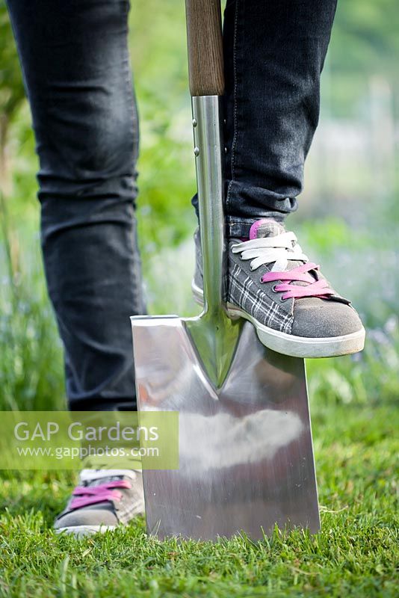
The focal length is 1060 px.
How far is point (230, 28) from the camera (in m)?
1.19
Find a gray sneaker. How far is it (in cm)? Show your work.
Pixel: (285, 296)
Edges: (196, 232), (356, 351)
Size in the image = sqrt((356 - 196)**2 + (351 - 232)**2) = 199 px
Real size ~ 22.5 cm
Depth = focal length * real size / size in the image = 1060 * 22.5 / 199 = 119.8 cm
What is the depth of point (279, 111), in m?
1.19
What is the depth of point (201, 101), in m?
1.21
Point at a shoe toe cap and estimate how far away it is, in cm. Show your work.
Pixel: (324, 318)
Edges: (294, 316), (361, 321)
Size in the image = sqrt((361 - 294)**2 + (321 - 316)**2) = 67 px
Real size ~ 7.4 cm
Depth = focal length * real size / size in the image = 1060 * 7.4 / 67 = 117.1 cm
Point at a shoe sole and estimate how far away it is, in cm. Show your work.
Pixel: (294, 341)
Edges: (194, 297), (360, 350)
Size in the image = sqrt((360 - 194)**2 + (350 - 297)**2) = 174 px
Real size ~ 19.0 cm
Depth = focal length * real size / size in the image = 1060 * 19.0 / 174 = 115.7 cm
